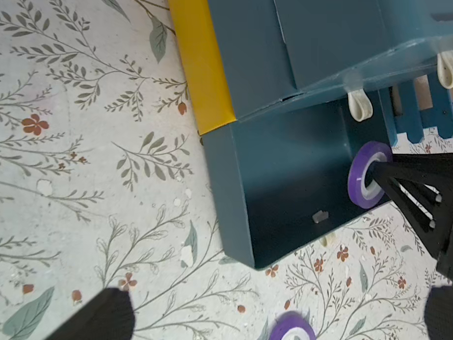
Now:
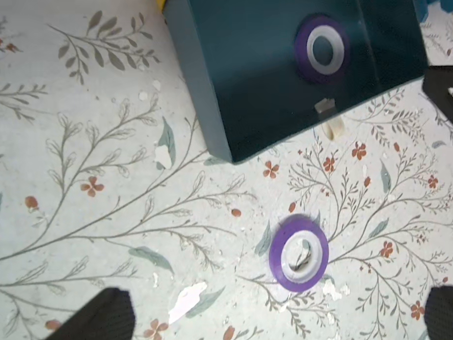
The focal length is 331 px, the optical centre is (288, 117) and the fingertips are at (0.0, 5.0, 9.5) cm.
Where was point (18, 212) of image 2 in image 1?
[64, 305]
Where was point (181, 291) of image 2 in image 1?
out of view
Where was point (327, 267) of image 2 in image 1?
out of view
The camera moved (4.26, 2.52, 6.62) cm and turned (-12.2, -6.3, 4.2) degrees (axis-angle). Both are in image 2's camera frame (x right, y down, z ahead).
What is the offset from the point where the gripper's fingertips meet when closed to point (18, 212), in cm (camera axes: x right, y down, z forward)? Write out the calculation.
In image 1: (64, 305)
Lens distortion: small
With the camera's turn undone = (64, 305) rotated by (12.2, 6.3, -4.2) degrees = (140, 225)
Parallax in x = 140 - 18 = 122 px
Pixels from centre = 140 - 288 = -148 px
Depth = (focal length · move right - pixels from centre · move ahead) / parallax = (331 · 4.26 - (-148) · 6.62) / 122 = (1410.06 - (-979.76)) / 122 = 2389.82 / 122 = 19.6 cm
Right of the camera ≈ -16.0 cm
Down from the camera ≈ 5.3 cm
Offset = (right, down, depth) - fingertips = (-16.0, 5.3, 19.6) - (0.0, 5.0, 9.5) = (-16.0, 0.3, 10.1) cm
Would the fingertips close on that exact spot? no
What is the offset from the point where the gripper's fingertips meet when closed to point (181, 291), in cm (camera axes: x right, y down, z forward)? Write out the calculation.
In image 1: out of view, so can't triangulate
Depth ≈ 23.7 cm
Right of the camera ≈ -7.6 cm
Down from the camera ≈ 11.7 cm
Offset = (right, down, depth) - fingertips = (-7.6, 11.7, 23.7) - (0.0, 5.0, 9.5) = (-7.6, 6.7, 14.2) cm
Would the fingertips close on that exact spot? no
